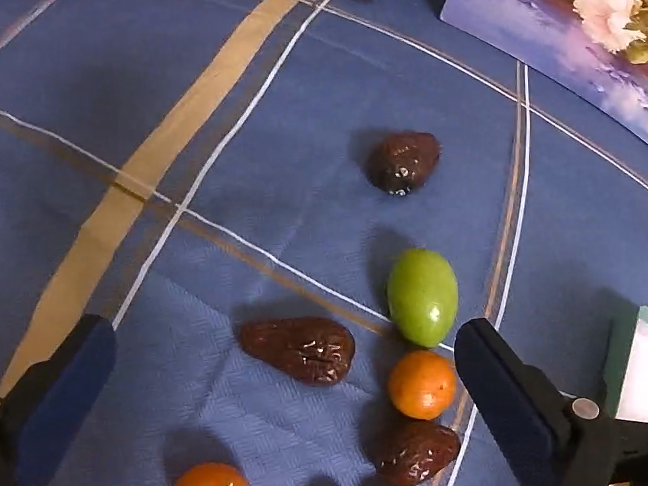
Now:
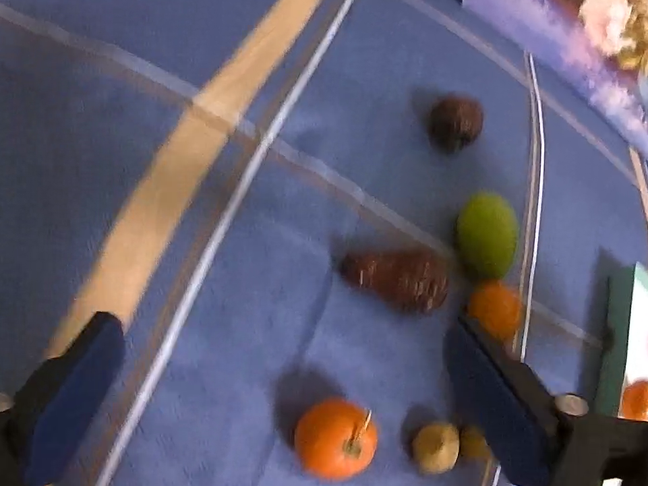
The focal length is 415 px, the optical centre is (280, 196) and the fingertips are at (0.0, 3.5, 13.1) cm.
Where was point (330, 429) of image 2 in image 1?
out of view
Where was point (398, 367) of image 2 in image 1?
[297, 436]
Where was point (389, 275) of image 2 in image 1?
[276, 348]
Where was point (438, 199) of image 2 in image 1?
[371, 254]
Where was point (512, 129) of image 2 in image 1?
[487, 157]
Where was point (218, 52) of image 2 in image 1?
[150, 117]
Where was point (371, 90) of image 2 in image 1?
[305, 139]
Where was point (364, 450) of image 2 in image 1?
out of view
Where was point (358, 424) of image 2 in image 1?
out of view
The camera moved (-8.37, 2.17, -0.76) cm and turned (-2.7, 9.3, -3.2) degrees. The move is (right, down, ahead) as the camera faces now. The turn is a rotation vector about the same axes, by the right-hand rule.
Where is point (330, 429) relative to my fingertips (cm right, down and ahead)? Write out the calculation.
In image 1: out of view, so can't triangulate
Estimated depth ≈ 14.2 cm
Right of the camera ≈ 1.9 cm
Down from the camera ≈ 9.0 cm
From the fingertips = (right, down, depth) − fingertips = (1.9, 9.0, 14.2) − (0.0, 3.5, 13.1) = (1.9, 5.5, 1.1) cm
Between the fingers? no
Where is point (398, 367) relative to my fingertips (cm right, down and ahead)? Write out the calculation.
In image 1: (297, 436)
Lens distortion: significant, but it mostly cancels in the depth
Without the rotation = (297, 436) rotated by (2.7, -9.3, 3.2) degrees = (217, 411)
Disparity in x = 217 − 398 = -181 px
Pixels from centre = 217 − 280 = -63 px
Depth = (focal length × move right − pixels from centre × move ahead) ÷ disparity = (415 × (-8.37) − (-63) × (-0.76)) ÷ (-181) = (-3473.55 − 47.88) ÷ (-181) = -3521.43 ÷ (-181) = 19.5 cm
Right of the camera ≈ 6.0 cm
Down from the camera ≈ 8.7 cm
From the fingertips = (right, down, depth) − fingertips = (6.0, 8.7, 19.5) − (0.0, 3.5, 13.1) = (6.0, 5.2, 6.4) cm
Between the fingers? no
